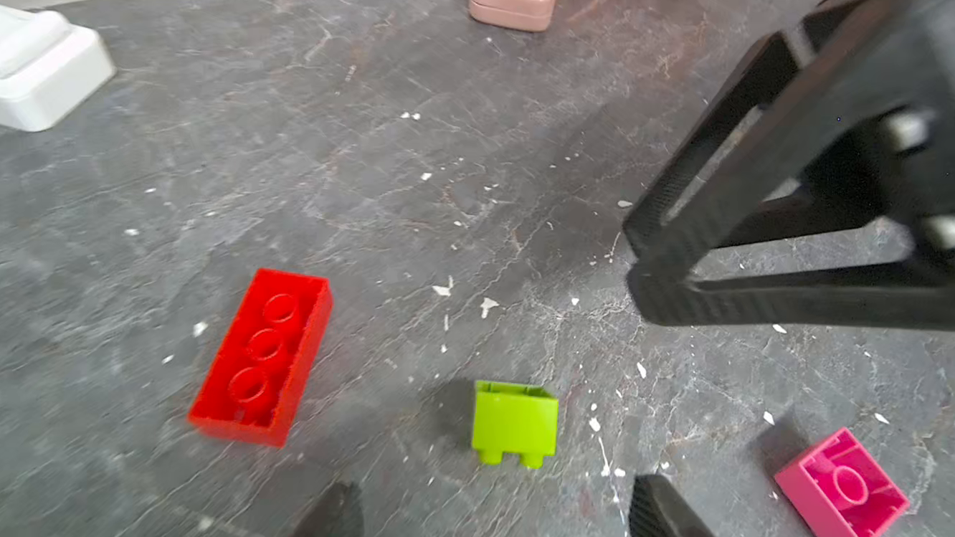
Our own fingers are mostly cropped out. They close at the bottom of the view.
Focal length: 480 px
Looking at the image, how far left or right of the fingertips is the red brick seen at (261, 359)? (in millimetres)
left 96mm
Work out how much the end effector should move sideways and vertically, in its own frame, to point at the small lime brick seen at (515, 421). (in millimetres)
right 6mm, down 54mm
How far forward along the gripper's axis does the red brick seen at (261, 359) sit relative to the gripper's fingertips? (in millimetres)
90mm
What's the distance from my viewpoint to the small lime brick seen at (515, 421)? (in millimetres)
185mm
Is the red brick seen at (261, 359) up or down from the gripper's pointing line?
down
